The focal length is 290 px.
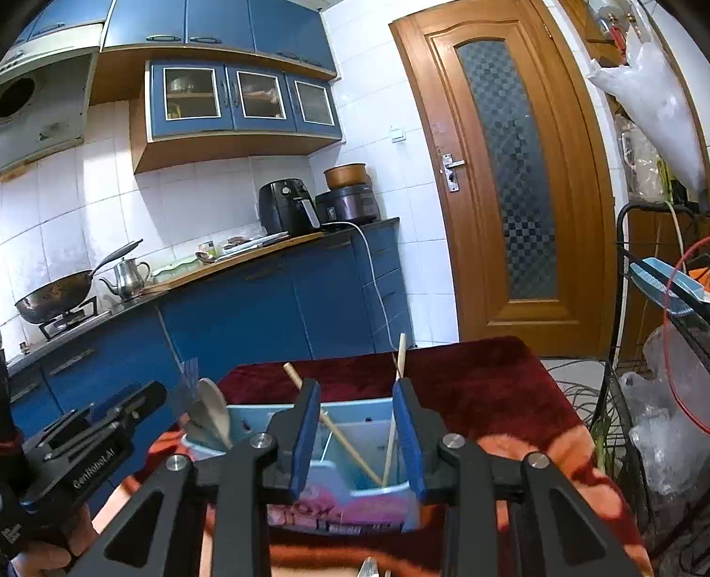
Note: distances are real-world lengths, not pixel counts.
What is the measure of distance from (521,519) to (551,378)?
34.3 cm

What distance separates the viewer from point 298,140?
1.369 meters

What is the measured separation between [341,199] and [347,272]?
417mm

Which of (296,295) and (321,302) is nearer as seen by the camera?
(296,295)

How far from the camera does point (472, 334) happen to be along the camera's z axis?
1.404m

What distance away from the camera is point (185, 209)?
113.6 centimetres

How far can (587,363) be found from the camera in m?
1.061

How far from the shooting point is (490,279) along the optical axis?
1270mm

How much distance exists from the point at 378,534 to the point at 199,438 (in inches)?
7.03

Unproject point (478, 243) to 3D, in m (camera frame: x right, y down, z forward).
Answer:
(0.570, -0.218, 1.247)

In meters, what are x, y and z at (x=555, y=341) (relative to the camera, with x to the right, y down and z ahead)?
(0.993, 0.241, 1.169)

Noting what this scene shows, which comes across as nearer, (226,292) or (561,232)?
(226,292)

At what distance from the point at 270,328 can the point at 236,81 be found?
109.6 cm

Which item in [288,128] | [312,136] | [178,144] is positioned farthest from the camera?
[312,136]

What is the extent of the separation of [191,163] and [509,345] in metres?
1.442

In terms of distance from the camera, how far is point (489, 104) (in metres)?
1.011

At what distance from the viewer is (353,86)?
4.587 feet

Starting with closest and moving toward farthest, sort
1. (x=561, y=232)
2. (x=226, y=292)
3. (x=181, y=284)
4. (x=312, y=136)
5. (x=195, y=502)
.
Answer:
(x=195, y=502)
(x=181, y=284)
(x=226, y=292)
(x=561, y=232)
(x=312, y=136)

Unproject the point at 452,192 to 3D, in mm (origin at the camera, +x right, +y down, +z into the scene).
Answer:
(444, -448, 1234)

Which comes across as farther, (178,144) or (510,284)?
(510,284)

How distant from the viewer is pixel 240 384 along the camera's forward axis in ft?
1.580

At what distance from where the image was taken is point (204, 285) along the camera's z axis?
735 millimetres

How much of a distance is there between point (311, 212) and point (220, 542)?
1255mm
